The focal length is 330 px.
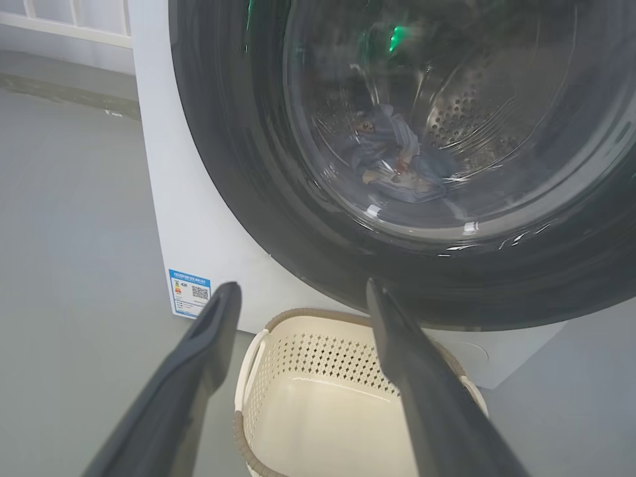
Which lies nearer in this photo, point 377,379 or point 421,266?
point 421,266

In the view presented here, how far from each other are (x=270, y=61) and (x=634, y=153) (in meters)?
0.32

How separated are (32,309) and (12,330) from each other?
0.132ft

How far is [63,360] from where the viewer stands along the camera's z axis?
0.44 meters

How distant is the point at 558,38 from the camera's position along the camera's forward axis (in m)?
0.26

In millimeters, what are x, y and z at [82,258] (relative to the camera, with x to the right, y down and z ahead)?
(-429, 37, 576)

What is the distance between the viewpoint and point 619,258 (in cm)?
29.6

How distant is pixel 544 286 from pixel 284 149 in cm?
29.7

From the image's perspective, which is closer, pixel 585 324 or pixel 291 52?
pixel 291 52

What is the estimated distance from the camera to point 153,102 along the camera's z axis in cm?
32.5

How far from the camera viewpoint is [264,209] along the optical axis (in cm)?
35.3

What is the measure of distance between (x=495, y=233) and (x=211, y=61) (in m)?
0.32

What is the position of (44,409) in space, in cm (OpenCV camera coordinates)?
(-34.5, 21.6, 39.2)

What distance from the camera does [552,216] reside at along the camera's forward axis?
31.3 cm

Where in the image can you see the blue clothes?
[393, 159]

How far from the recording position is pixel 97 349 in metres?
0.47

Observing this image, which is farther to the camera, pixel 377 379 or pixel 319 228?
pixel 377 379

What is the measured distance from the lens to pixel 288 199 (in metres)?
0.35
